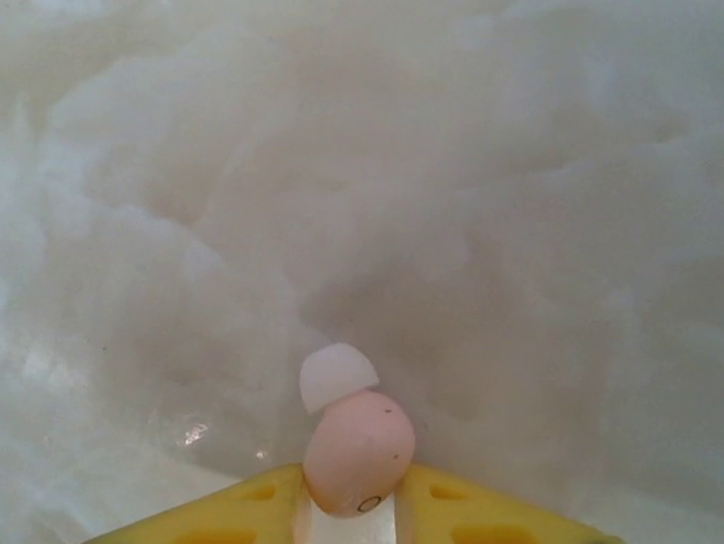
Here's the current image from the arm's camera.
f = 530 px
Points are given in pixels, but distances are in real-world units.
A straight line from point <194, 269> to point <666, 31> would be 81 millimeters long.
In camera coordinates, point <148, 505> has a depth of 102 millimeters.
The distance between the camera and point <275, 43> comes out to 85 millimeters.
